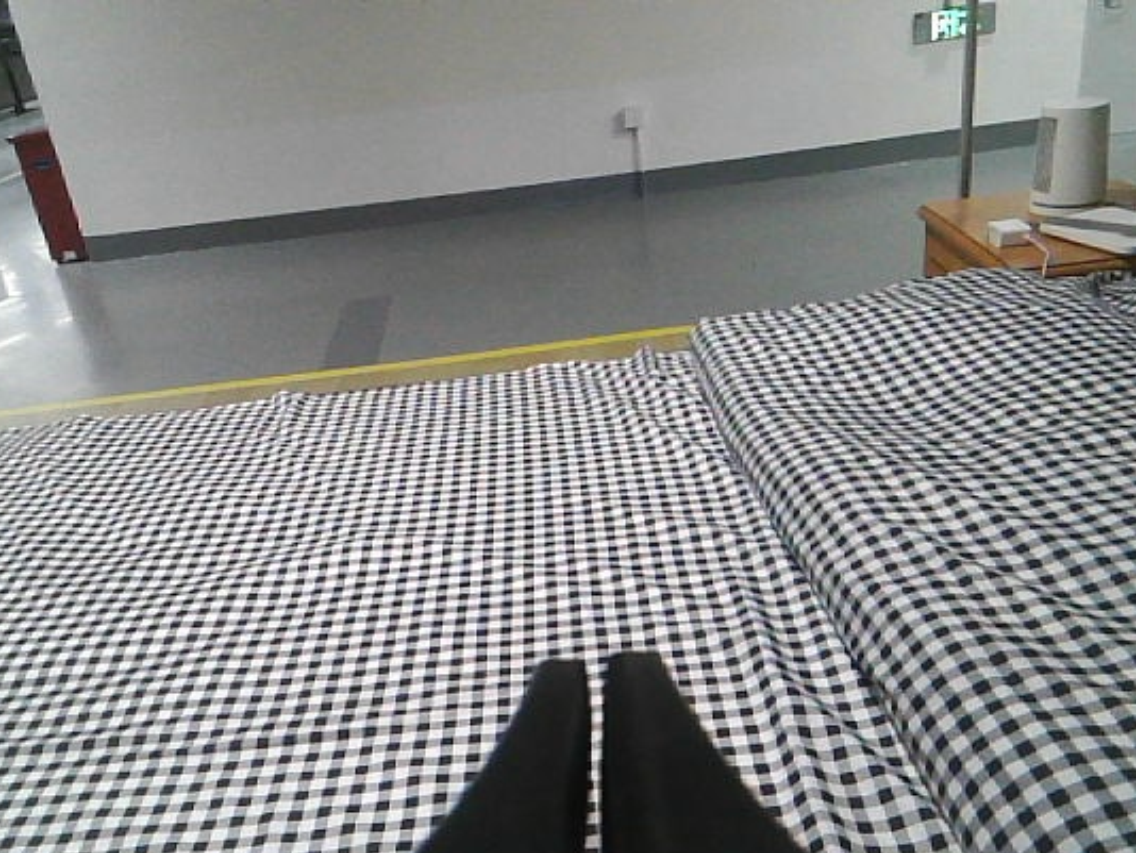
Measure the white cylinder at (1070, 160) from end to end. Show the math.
Actual size ≈ 18.2 cm
Opposite edges: (1068, 208), (1073, 100)
Apparent size = √((1073 − 1068)² + (208 − 100)²) = 108 px
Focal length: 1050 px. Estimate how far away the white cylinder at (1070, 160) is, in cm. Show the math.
Depth = focal length × actual size ÷ apparent size = 1050 × 18.2 ÷ 108 = 176.9 cm
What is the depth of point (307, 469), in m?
1.280
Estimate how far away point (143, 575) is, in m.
1.082
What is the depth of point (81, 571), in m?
1.103
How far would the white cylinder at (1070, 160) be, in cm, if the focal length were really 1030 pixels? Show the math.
Depth = focal length × actual size ÷ apparent size = 1030 × 18.2 ÷ 108 = 173.6 cm
